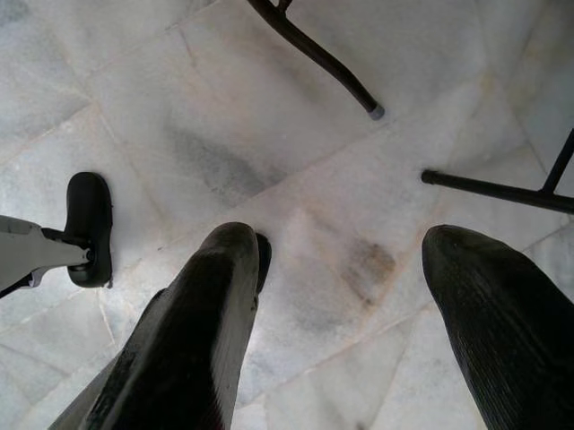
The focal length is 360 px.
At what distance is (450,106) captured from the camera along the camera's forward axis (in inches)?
25.30

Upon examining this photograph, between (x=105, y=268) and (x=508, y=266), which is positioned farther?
(x=105, y=268)

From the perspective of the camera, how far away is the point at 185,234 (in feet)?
2.09

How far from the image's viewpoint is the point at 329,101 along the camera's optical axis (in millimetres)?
635

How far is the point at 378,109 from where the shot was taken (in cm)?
61.9

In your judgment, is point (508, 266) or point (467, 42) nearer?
point (508, 266)

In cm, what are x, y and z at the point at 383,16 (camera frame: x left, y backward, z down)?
(-16.7, -63.1, -34.5)

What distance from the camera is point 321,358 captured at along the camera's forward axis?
656 millimetres

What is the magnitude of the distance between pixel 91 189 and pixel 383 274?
530 millimetres

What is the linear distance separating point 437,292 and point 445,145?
61.9cm

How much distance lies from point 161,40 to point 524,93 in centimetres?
65.2

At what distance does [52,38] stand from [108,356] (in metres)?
0.57

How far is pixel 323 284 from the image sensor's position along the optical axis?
64.9cm

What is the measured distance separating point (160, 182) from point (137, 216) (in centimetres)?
7.2

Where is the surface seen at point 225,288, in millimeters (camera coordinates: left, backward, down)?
(12, -66, 14)

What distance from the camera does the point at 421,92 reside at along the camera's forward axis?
0.64 m

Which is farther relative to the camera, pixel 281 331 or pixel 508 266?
pixel 281 331

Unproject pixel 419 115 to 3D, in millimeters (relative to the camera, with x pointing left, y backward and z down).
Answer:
(-233, -641, -173)

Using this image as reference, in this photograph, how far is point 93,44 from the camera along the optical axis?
0.62 m

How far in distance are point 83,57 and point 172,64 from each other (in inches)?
6.05

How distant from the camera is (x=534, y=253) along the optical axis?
0.66 meters
